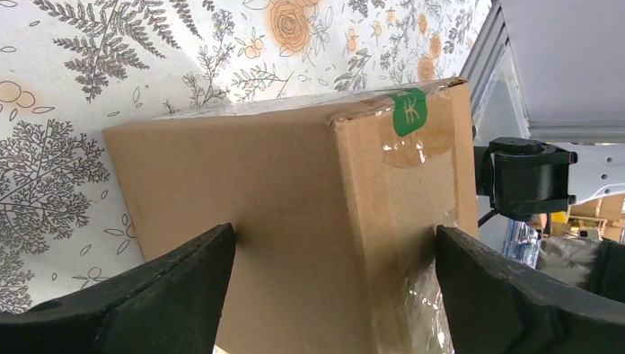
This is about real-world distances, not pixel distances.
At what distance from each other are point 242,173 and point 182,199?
0.186ft

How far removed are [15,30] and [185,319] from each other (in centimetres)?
18.7

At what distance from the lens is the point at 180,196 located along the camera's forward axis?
0.18 m

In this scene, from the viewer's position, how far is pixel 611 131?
2.250ft

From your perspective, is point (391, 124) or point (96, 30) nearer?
point (391, 124)

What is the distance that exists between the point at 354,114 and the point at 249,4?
8.86 inches

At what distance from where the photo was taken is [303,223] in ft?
0.39

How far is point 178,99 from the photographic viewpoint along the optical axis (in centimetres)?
26.0

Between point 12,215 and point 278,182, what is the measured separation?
16.5cm

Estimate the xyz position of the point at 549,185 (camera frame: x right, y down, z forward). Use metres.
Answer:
(0.254, 0.009, 0.395)

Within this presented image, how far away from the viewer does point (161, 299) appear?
0.09m

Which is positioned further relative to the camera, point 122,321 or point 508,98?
point 508,98

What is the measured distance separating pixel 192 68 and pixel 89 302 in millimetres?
216

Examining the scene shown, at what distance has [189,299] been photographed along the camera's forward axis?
10.3cm

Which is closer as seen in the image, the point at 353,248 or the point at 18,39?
the point at 353,248

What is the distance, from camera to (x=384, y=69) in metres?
0.41

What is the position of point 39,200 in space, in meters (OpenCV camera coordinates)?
(-0.143, 0.013, 0.212)

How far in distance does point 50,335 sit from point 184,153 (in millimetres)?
115

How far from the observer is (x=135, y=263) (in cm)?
24.8

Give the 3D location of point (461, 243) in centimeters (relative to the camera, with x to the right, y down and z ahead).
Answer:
(4.7, 2.1, 11.8)

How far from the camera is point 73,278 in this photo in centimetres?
22.5

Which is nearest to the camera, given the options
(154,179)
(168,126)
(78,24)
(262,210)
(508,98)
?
(262,210)

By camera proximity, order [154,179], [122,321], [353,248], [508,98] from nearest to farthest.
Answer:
[122,321] → [353,248] → [154,179] → [508,98]
